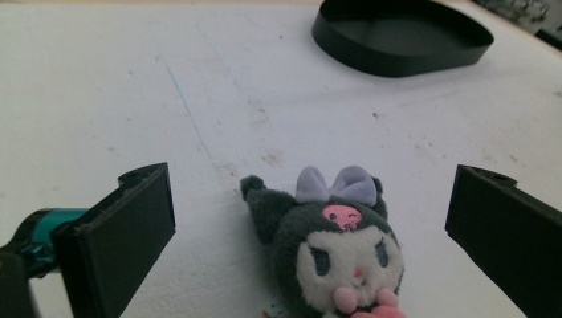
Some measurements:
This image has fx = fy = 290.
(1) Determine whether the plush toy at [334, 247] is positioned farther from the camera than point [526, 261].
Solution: Yes.
